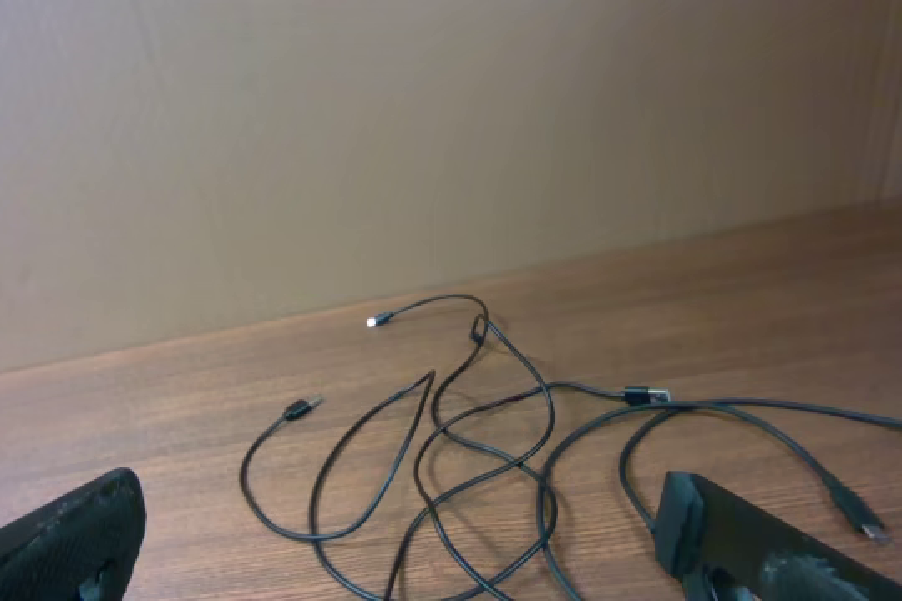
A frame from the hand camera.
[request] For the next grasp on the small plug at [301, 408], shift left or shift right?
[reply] left
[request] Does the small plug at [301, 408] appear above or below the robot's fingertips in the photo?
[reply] above
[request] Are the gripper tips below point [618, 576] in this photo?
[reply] no
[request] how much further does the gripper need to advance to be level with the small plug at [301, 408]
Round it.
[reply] 12 inches
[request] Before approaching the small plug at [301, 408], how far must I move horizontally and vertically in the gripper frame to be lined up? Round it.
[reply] 4 inches left, 8 inches down
